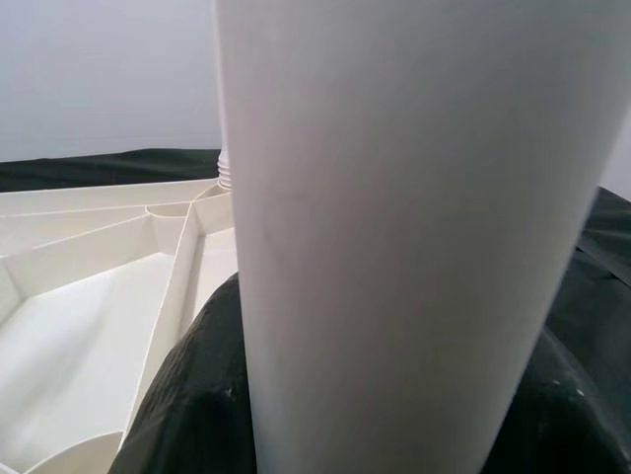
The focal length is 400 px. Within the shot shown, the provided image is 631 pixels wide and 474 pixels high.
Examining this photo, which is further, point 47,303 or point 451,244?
point 47,303

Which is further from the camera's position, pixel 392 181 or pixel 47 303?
pixel 47 303

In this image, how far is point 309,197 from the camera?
5.2 centimetres

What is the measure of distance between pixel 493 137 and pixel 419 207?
0.039 feet

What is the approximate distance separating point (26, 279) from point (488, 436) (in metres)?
0.313

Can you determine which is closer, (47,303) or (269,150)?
(269,150)

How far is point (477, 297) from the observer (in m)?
0.056

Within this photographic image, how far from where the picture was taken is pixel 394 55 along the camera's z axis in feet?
0.146

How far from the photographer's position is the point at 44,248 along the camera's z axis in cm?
28.4

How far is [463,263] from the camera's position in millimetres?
53

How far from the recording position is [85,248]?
0.290 meters

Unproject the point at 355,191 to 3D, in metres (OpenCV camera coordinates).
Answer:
(0.005, -0.005, 0.050)

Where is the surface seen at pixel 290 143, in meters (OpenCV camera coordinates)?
(-0.003, -0.011, 0.052)

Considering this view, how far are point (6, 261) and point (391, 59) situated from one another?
0.323m

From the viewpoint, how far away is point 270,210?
0.184 feet

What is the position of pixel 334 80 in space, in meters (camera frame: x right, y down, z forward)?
(0.002, -0.018, 0.047)

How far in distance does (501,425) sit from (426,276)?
29 millimetres

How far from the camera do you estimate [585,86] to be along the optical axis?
0.164 feet

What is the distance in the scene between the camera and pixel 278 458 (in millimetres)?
60
